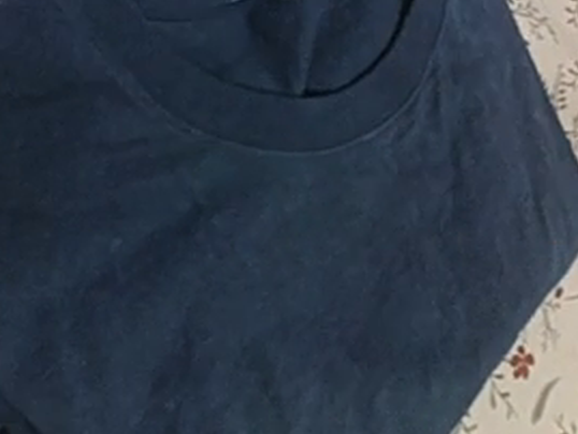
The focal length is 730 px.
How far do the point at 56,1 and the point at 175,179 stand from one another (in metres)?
0.07

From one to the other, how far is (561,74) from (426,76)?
145 mm

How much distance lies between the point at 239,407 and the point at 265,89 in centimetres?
10.7

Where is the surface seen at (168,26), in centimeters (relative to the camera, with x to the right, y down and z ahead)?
(-3.9, -6.1, 23.0)

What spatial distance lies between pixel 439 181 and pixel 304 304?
0.272 ft

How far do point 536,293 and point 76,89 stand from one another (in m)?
0.22

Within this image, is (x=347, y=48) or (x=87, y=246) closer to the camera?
(x=87, y=246)

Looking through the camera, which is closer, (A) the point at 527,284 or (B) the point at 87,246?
(B) the point at 87,246

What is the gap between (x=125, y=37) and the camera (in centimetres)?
21.1

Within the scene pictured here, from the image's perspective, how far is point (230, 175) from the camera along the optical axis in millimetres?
237

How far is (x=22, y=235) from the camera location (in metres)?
0.20

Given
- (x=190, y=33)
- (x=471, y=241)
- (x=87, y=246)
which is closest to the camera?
(x=87, y=246)

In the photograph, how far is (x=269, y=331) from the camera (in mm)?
238

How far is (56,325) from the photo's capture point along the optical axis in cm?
20.0

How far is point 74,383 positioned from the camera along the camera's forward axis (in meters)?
0.20

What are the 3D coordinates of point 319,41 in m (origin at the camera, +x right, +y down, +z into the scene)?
(0.011, -0.064, 0.264)

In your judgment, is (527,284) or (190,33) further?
(527,284)

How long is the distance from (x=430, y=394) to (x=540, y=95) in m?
0.16

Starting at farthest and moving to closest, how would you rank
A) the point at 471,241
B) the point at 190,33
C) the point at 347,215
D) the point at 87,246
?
the point at 471,241, the point at 347,215, the point at 190,33, the point at 87,246

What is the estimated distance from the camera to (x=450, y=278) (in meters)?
0.29

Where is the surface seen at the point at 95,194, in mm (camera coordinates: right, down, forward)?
(-56, -6, 208)

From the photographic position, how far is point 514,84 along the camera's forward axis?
0.32 m

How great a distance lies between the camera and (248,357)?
0.762ft
